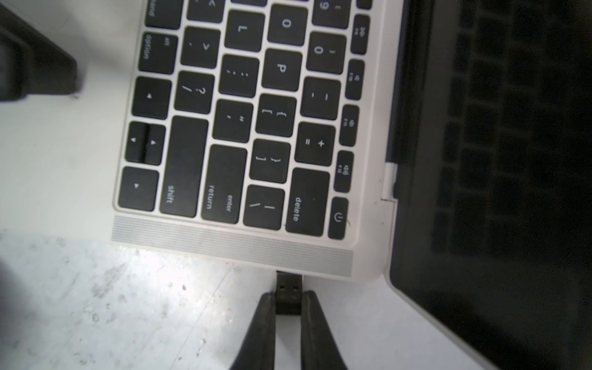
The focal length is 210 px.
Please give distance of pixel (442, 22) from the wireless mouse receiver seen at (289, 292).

about 126 mm

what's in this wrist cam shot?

An open silver laptop with black keys sits on a light surface, with dark gripper tips at a small black USB plug on its side.

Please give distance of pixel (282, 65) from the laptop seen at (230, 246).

about 76 mm

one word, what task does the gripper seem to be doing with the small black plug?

Insertion

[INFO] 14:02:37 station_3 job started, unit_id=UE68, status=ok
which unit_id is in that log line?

The unit_id is UE68.

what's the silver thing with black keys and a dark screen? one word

Laptop

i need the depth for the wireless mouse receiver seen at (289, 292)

about 91 mm

